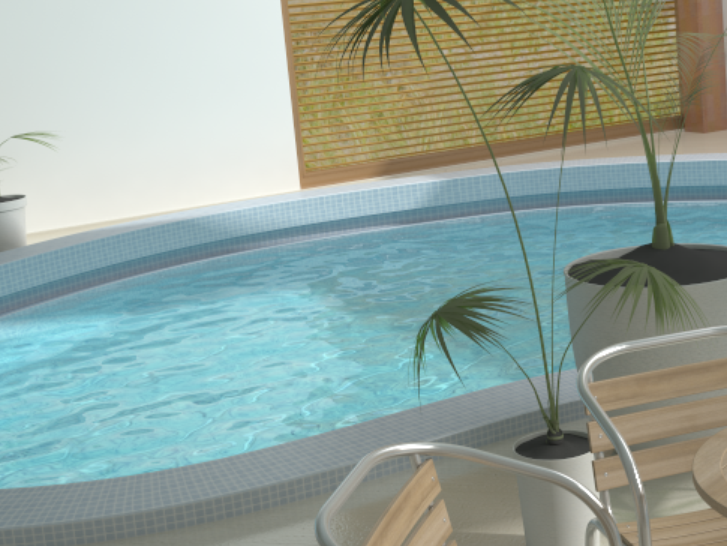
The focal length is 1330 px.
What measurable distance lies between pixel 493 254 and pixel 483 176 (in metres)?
1.54

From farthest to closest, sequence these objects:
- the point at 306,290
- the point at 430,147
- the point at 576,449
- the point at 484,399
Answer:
the point at 430,147
the point at 306,290
the point at 484,399
the point at 576,449

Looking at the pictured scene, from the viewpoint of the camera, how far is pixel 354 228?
10533 mm

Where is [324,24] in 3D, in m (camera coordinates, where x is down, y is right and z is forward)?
(-3.46, -0.54, 18.56)

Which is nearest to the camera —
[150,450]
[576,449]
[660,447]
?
[660,447]

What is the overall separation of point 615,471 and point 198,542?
5.17ft

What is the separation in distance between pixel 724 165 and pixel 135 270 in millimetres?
4530

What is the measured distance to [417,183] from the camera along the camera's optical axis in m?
10.5

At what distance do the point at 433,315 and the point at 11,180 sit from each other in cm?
696

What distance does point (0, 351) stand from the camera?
7.93 meters

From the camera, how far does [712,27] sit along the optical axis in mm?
12221

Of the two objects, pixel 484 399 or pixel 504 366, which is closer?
pixel 484 399

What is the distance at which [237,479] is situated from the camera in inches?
177

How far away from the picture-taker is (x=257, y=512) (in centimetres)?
440

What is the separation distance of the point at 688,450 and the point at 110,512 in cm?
197

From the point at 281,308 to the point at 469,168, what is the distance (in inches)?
147

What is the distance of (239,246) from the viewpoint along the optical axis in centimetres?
1021

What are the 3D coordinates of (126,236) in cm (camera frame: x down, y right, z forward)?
(-26, -165, 954)

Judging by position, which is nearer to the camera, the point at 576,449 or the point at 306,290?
the point at 576,449

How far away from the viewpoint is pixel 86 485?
15.1ft

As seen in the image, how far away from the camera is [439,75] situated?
1827 cm

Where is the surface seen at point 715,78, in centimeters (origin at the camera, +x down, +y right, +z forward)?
(-184, 334, 1232)

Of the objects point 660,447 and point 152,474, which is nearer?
point 660,447
